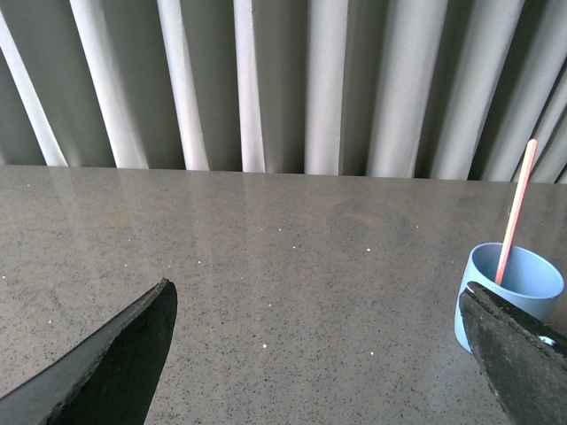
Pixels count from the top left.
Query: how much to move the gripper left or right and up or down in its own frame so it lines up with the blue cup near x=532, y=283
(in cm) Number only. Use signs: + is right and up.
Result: [+23.9, -16.1]
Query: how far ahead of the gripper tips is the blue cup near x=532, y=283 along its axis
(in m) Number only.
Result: 0.190
